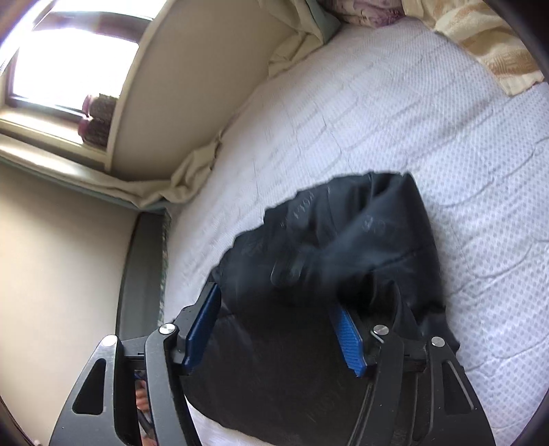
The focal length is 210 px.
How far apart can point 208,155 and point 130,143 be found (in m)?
0.459

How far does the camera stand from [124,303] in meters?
0.908

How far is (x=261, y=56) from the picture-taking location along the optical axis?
600 mm

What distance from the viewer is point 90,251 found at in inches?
35.83

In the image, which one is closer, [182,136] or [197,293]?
[197,293]

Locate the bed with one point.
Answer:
(446, 137)

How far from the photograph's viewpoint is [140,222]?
46.44 inches

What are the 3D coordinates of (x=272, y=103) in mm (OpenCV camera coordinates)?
(1, -400, 558)

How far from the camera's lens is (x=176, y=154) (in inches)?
37.14

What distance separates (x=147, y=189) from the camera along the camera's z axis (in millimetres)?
972

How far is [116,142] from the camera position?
0.801 m

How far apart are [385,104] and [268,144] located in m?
0.313

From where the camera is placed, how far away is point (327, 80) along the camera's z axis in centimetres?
36.5

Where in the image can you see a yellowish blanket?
(491,45)

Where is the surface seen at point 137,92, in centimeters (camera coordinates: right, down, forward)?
(-58.1, -61.5, 62.1)

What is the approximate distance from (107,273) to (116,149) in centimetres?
68.3

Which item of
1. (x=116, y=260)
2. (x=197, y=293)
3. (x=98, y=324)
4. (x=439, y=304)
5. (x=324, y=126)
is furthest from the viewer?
(x=116, y=260)

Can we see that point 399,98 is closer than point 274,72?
Yes

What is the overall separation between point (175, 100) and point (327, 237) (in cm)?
88.8
